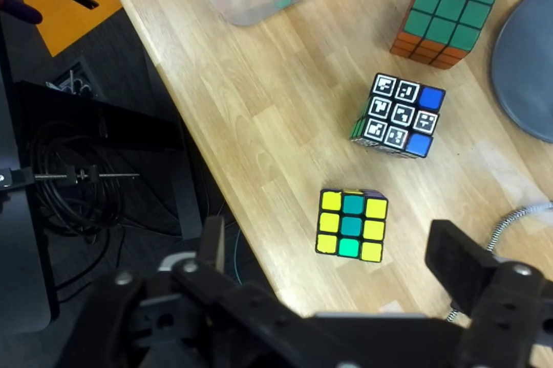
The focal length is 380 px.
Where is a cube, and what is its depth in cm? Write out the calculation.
Position in the image: (352, 216)
Endpoints: (347, 257), (355, 190)
Size in pixels = √((355 − 347)² + (257 − 190)²) = 67 px
Physical size ≈ 5.4 cm
Depth = focal length × physical size / size in pixels = 380 × 5.4 / 67 = 30.6 cm
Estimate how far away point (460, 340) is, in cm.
7.9
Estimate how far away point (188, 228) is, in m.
1.095
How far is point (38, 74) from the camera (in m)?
1.185
